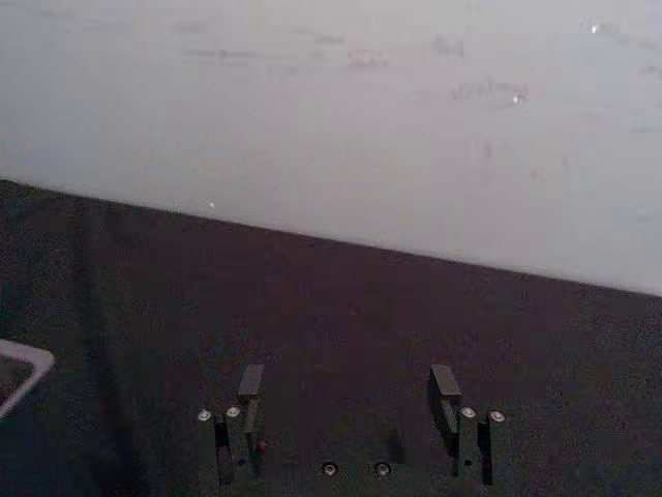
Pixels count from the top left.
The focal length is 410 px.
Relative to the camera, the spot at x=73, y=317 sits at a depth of 30 centimetres.
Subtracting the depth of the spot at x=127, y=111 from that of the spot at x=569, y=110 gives -8 centimetres.
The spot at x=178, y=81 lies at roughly 36 centimetres from the camera.
